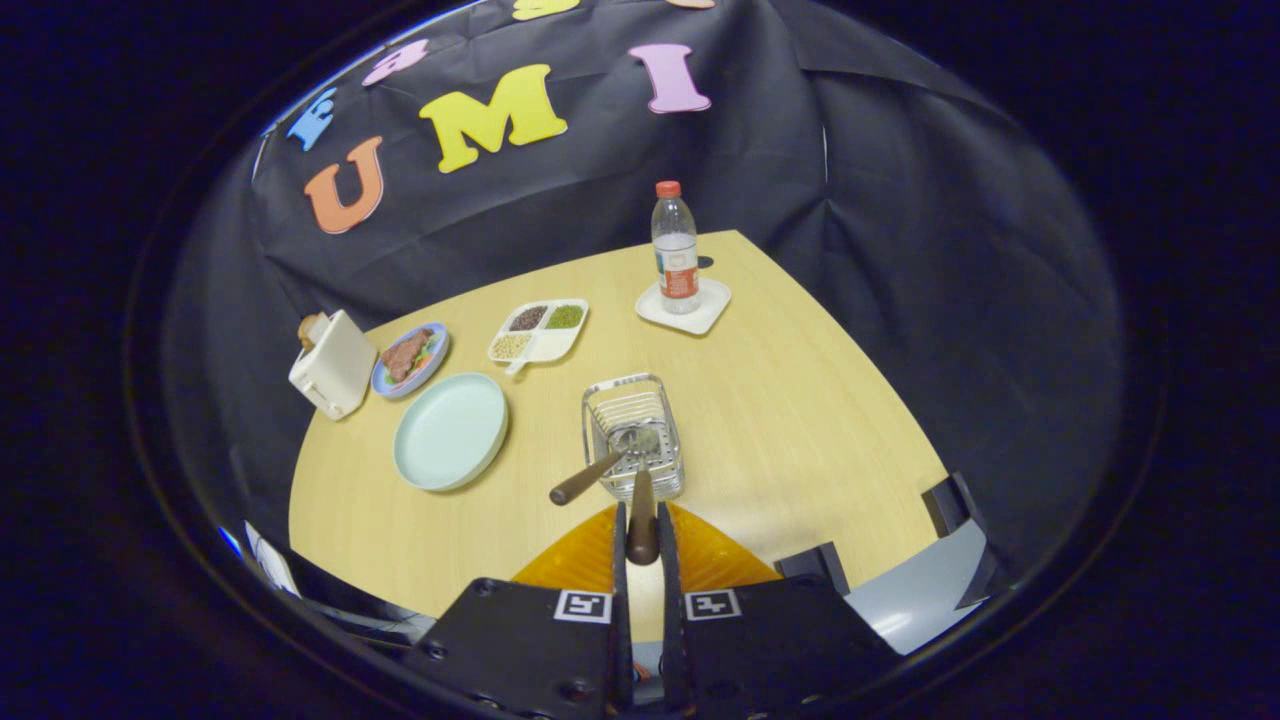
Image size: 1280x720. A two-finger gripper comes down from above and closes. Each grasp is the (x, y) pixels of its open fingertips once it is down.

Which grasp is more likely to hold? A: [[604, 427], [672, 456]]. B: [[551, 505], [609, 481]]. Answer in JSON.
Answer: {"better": "B", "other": "misses"}

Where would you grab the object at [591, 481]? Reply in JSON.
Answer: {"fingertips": [[564, 475], [611, 481]]}

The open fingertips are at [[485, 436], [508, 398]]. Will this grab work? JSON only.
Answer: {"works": false, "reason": "too_narrow"}

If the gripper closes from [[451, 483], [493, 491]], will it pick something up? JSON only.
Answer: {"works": false, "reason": "slips"}

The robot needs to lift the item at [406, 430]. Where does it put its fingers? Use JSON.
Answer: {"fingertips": [[477, 416], [518, 417]]}

